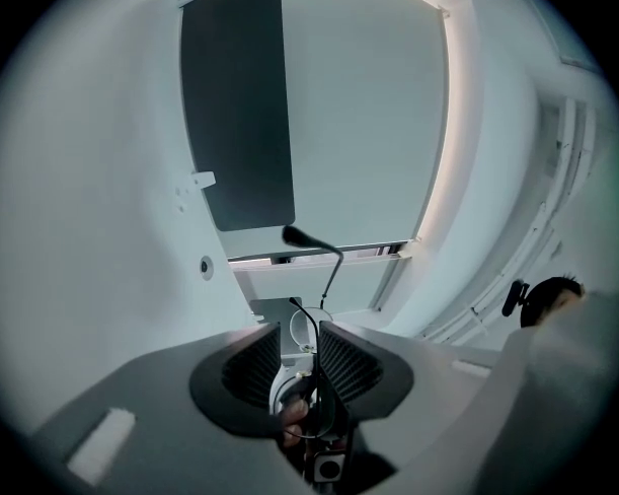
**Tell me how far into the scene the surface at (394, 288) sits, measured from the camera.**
106.0 centimetres

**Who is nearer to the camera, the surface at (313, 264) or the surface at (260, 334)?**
The surface at (260, 334)

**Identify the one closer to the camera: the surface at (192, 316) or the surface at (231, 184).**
The surface at (192, 316)

